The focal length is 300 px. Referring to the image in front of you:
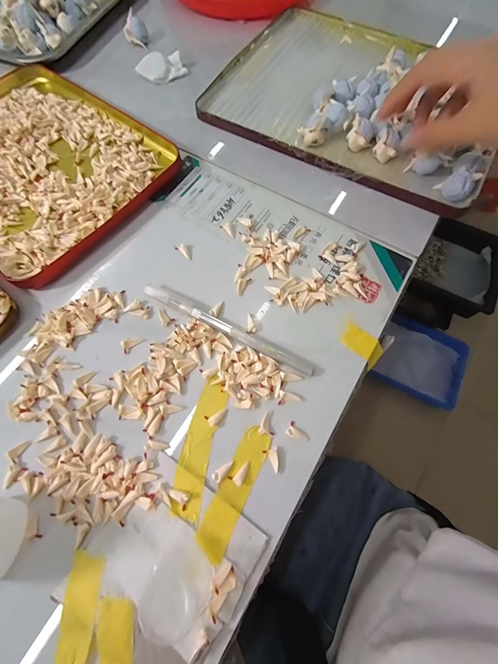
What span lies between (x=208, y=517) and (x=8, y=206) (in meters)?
0.32

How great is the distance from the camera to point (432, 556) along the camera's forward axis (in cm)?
26.0

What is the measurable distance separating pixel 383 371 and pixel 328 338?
33.60 inches

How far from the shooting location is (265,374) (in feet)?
0.73

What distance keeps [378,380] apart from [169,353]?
0.92 meters

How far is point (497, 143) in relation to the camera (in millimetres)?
216

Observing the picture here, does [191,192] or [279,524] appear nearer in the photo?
[279,524]

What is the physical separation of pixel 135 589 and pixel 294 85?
0.47m

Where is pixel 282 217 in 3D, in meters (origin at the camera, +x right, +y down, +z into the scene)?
(0.032, -0.108, 0.281)

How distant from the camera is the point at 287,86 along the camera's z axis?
0.34 metres

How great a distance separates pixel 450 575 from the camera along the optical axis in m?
0.24

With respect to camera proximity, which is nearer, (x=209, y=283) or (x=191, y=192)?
(x=209, y=283)

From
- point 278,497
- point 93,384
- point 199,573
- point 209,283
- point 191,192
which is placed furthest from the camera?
point 191,192

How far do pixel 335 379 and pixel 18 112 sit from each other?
42.4cm

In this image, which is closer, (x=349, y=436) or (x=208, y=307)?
(x=208, y=307)

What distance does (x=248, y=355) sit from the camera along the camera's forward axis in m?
0.23

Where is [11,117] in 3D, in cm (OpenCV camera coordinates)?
(-25.0, -22.5, 31.1)

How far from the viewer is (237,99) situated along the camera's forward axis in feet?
1.11

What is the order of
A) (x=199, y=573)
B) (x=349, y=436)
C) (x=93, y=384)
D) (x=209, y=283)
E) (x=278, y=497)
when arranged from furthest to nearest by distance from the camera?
(x=349, y=436) → (x=209, y=283) → (x=93, y=384) → (x=278, y=497) → (x=199, y=573)

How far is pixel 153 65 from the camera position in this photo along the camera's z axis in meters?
0.34

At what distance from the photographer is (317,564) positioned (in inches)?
11.85

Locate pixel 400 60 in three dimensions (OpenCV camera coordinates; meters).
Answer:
(0.165, -0.296, 0.323)

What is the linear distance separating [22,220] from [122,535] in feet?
0.93
